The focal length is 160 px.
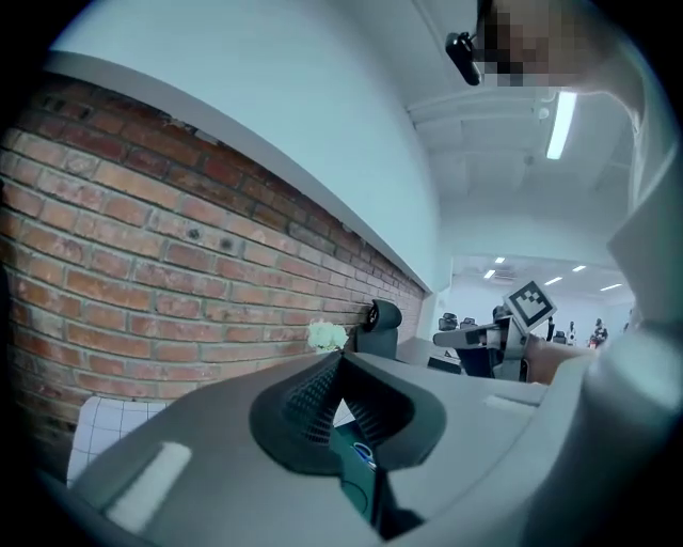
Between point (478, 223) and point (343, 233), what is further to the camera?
point (478, 223)

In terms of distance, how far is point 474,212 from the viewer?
2077 mm

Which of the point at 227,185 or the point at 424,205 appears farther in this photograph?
the point at 424,205

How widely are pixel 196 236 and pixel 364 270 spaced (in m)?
0.74

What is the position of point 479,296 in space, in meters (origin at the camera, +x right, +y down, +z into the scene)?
(5.273, 0.935, 4.999)

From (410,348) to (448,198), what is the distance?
254.0cm

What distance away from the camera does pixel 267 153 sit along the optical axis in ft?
1.02

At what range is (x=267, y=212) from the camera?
1.422 ft

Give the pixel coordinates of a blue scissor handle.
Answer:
(363, 454)

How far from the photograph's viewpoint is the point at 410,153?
102.6cm

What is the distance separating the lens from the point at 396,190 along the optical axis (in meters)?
0.82

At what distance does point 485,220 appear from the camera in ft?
6.43

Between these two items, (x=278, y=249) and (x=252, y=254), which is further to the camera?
(x=278, y=249)

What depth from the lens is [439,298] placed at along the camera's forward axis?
2.26 m

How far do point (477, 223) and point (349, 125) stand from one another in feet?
8.62

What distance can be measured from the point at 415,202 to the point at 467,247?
5.371 ft

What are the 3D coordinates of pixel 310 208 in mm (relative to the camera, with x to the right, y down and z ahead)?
(-112, -228, 552)

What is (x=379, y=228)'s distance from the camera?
68.0cm
